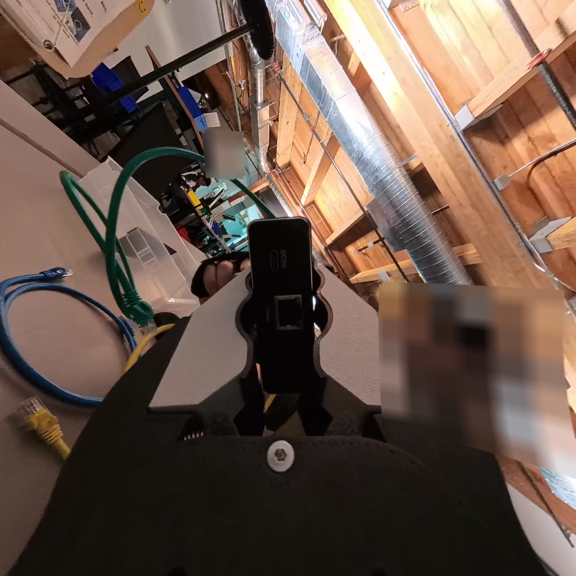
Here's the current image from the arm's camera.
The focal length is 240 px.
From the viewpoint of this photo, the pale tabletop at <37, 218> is 336 millimetres away.
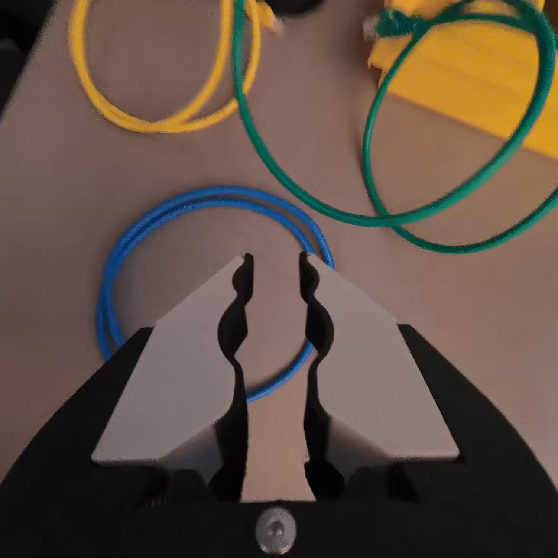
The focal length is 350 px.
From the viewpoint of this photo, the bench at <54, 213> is 256 millimetres away.
